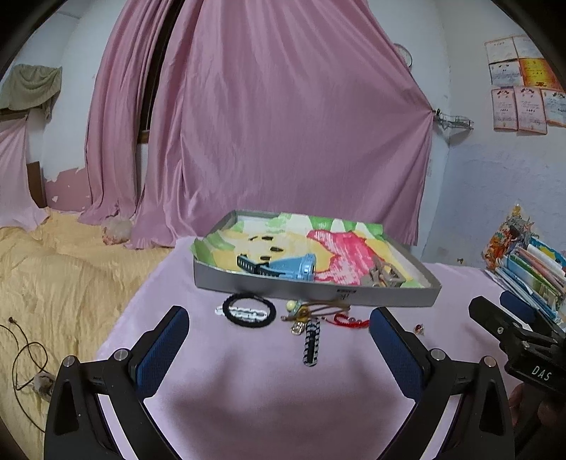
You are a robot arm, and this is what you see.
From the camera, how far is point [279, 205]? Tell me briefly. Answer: The scene depth at point [279, 205] is 105.7 cm.
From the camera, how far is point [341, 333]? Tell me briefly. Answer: The scene depth at point [341, 333] is 21.2 cm.
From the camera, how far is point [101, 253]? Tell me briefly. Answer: The scene depth at point [101, 253] is 78.3 cm.
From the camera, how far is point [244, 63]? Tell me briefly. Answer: The scene depth at point [244, 63] is 80.6 cm.
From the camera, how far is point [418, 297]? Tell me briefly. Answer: The scene depth at point [418, 297] is 25.1 cm.
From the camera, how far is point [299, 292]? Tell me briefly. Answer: The scene depth at point [299, 292] is 24.5 cm.
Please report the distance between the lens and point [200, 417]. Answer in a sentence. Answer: Relative to the camera, point [200, 417] sits at a depth of 11.0 cm.
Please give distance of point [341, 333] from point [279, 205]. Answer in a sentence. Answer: The segment joining point [341, 333] and point [279, 205] has a length of 89.7 cm.
